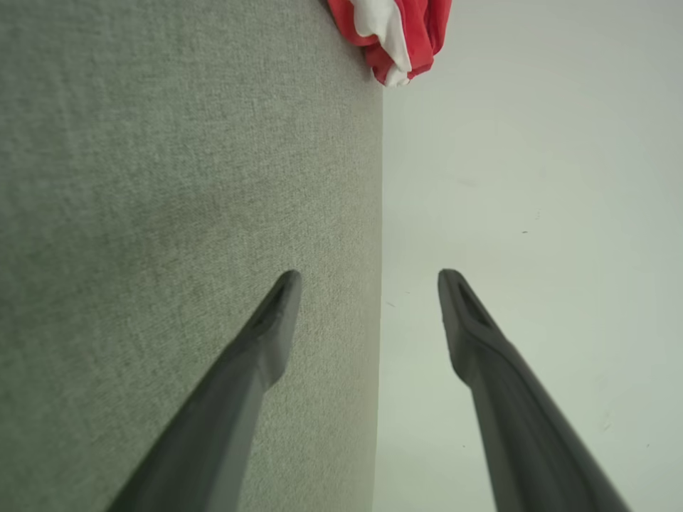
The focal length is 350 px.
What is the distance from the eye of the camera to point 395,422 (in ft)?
2.69

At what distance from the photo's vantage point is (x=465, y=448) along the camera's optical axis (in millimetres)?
811

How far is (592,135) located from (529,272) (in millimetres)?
243

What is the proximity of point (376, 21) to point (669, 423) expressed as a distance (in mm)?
953

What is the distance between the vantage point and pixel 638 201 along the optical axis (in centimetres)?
52.0

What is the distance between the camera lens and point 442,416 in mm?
786

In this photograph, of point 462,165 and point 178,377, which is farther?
point 462,165

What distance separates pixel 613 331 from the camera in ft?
2.02

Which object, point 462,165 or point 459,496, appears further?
point 459,496

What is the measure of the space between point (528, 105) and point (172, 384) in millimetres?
575

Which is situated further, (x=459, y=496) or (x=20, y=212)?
(x=459, y=496)

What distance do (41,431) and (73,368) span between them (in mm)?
16

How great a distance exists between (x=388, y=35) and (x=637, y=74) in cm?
50.0

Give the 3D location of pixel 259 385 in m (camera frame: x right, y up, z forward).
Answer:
(-0.018, -0.029, 0.079)

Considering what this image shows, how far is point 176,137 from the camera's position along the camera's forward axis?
4.21 inches

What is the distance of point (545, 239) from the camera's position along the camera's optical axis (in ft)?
1.89

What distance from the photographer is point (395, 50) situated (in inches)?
7.51

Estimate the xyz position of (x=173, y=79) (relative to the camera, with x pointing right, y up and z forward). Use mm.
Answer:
(-49, 52, 102)

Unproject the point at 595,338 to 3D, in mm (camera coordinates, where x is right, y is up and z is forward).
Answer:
(477, -155, 628)

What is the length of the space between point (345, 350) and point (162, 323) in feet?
0.56

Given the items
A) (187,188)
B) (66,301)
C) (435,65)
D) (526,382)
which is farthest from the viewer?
(435,65)

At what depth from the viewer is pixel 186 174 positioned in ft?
0.37

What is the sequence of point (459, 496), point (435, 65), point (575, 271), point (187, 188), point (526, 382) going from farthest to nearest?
point (459, 496) > point (575, 271) > point (435, 65) > point (187, 188) > point (526, 382)
